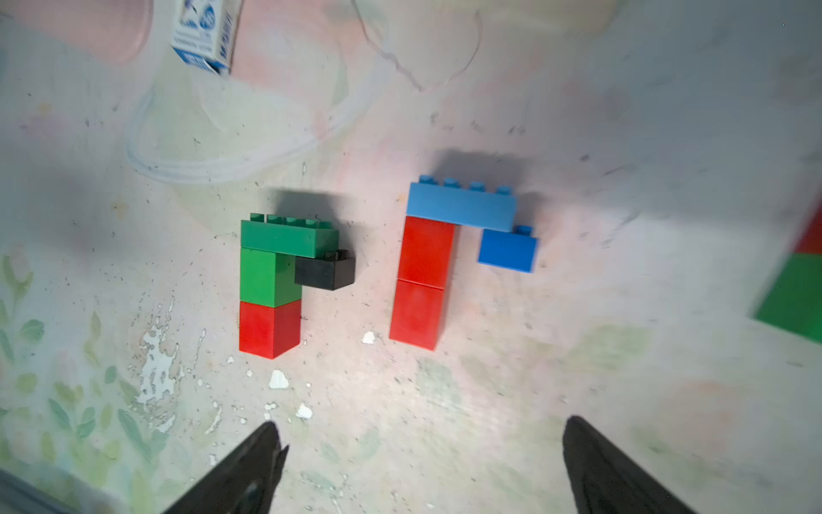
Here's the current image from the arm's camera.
When pixel columns are numbered from the left, which object has the smaller column index, the dark blue brick @ (507, 251) or the small black brick @ (321, 273)?
=> the small black brick
If the image were rotated 90 degrees counterclockwise, would the dark blue brick @ (507, 251) be above or below the small black brick @ (321, 273)?
=> above
